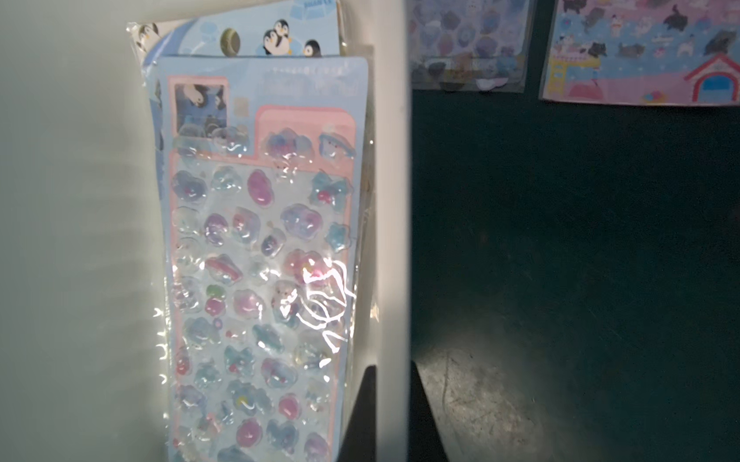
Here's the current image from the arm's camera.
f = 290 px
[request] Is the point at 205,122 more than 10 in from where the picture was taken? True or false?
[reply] False.
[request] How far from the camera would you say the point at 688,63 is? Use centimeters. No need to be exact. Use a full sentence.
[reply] In this image, the depth of the point at 688,63 is roughly 16 cm.
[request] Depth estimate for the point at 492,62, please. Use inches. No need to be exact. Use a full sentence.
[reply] The estimated depth of the point at 492,62 from the camera is 8 in.
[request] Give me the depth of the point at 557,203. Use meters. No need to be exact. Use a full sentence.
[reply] The point at 557,203 has a depth from the camera of 0.19 m.
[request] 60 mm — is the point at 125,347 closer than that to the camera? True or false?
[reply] False.
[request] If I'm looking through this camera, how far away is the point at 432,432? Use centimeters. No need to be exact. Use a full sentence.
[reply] Seen from the camera, the point at 432,432 lies at a depth of 7 cm.
